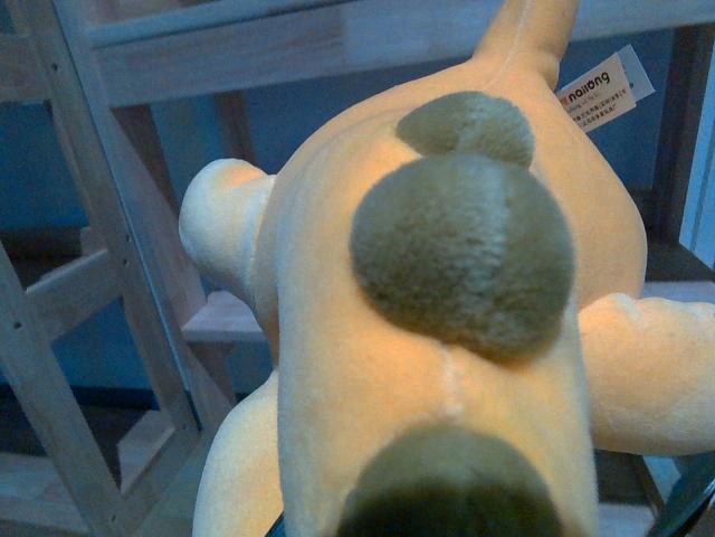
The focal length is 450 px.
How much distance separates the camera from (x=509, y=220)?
0.229 ft

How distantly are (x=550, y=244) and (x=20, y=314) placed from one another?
2.236 feet

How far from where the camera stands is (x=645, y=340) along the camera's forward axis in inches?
4.45

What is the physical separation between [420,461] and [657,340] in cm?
8.2

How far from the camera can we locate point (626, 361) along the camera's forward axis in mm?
112

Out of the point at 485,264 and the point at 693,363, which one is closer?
the point at 485,264

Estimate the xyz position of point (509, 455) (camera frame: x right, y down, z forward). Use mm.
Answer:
(24, 29, 70)

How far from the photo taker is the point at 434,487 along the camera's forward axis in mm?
65

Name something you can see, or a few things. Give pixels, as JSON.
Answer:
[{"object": "white fabric tag", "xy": [602, 92]}]

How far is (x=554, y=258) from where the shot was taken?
2.83 inches

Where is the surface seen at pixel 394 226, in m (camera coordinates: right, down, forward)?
(0.006, -0.008, 0.072)

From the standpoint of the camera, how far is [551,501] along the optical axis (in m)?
0.070

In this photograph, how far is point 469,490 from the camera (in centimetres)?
6.4

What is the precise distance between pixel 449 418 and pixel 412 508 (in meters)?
0.014

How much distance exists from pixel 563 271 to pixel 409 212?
2.7 centimetres

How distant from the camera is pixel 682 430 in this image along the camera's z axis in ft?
0.360
